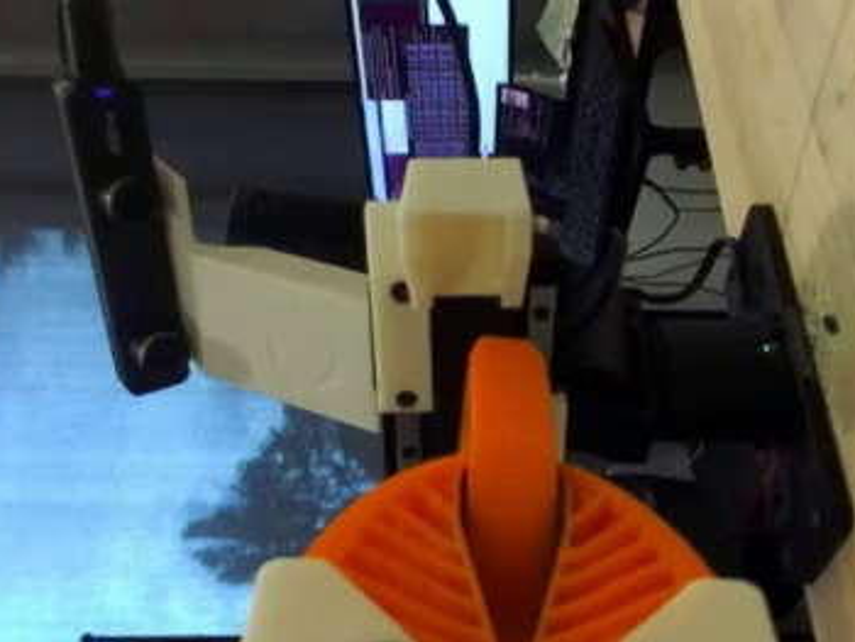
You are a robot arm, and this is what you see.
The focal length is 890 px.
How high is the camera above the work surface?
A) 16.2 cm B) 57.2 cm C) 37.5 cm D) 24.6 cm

A) 16.2 cm

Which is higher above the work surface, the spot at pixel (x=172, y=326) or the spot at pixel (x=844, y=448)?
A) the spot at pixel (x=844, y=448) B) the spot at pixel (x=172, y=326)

B) the spot at pixel (x=172, y=326)

